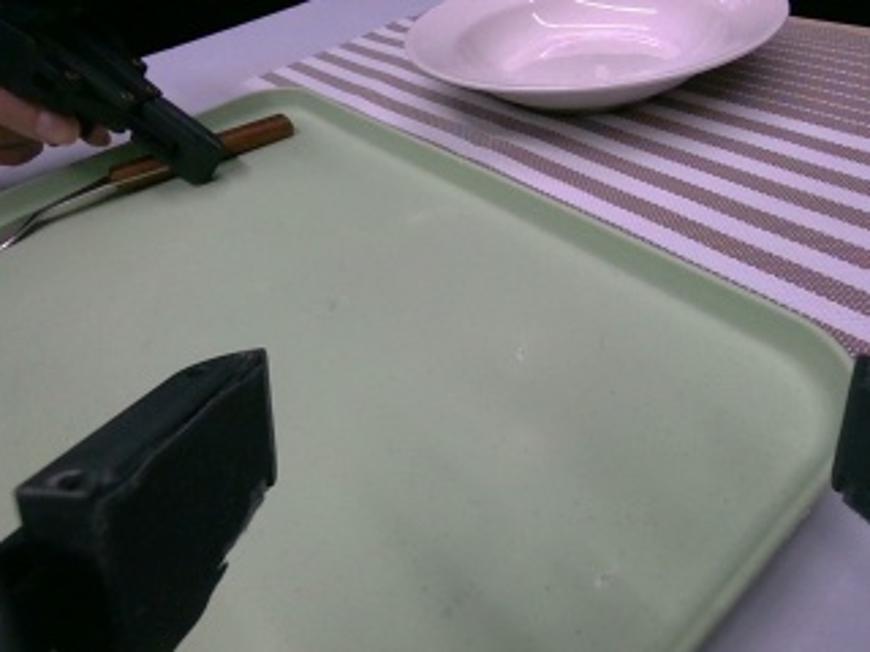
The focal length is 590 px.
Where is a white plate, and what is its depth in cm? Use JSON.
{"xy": [572, 55], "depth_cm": 36.7}
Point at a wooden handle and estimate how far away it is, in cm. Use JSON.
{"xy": [140, 172], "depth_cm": 31.5}
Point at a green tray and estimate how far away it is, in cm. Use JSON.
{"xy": [555, 408], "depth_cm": 17.8}
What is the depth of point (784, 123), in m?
0.29
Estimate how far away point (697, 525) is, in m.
0.15
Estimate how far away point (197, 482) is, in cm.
6.6
